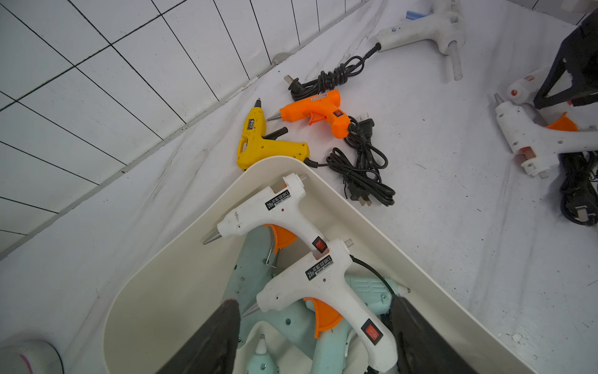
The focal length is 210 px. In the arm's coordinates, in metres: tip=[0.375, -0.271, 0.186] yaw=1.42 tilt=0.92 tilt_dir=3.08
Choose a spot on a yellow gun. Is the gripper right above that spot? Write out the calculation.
Yellow gun: at (258, 146)
Where the gripper would land: (321, 300)
Gap right in the picture ~ -0.090 m
Gap up in the picture ~ 0.190 m
Picture right, in the arm's axes = (cos(yaw), sin(yaw)) = (cos(1.42), sin(1.42)) = (0.150, 0.989)
Picture up, in the arm's axes = (-sin(yaw), cos(yaw)) = (-0.989, 0.150)
Move = gap right * picture right + gap up * picture up = -0.090 * (0.150, 0.989) + 0.190 * (-0.989, 0.150) = (-0.201, -0.061) m
Goal = tip + move = (0.375, -0.271) + (-0.201, -0.061) = (0.174, -0.332) m
Length of the move = sqrt((-0.201)**2 + (-0.061)**2) = 0.210 m
Lined up (within 0.02 m)? 0.210 >= 0.02, so no
